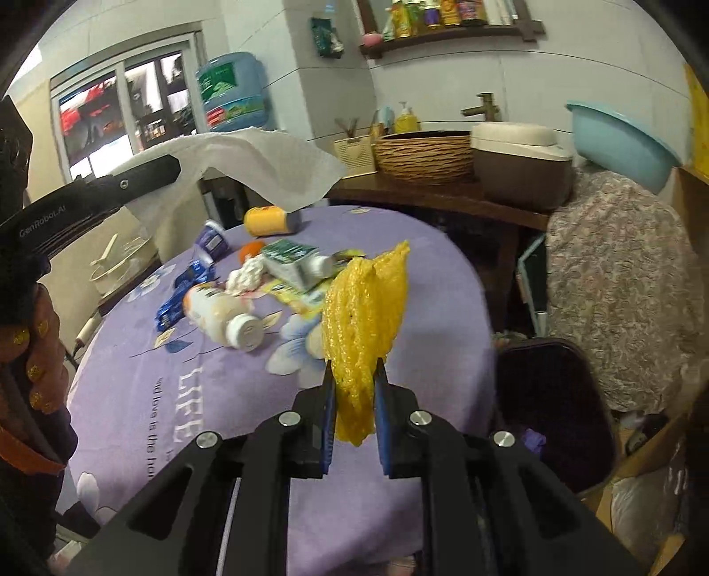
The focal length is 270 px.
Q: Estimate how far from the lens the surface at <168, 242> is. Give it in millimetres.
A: 990
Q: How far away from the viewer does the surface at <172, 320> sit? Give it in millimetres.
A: 368
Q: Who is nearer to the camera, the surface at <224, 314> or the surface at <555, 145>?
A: surface at <224, 314>
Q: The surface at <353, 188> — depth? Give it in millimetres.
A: 806
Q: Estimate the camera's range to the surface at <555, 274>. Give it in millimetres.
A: 478
